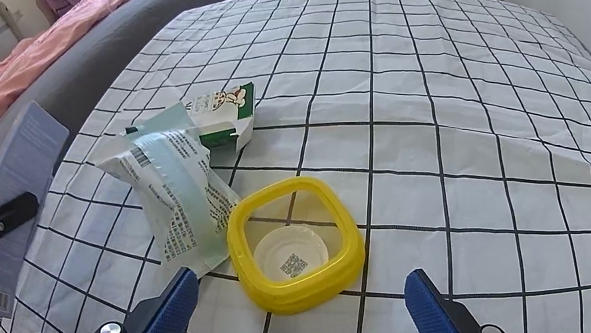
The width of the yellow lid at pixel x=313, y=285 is 6 cm.
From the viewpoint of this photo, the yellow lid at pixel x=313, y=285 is 13 cm away.
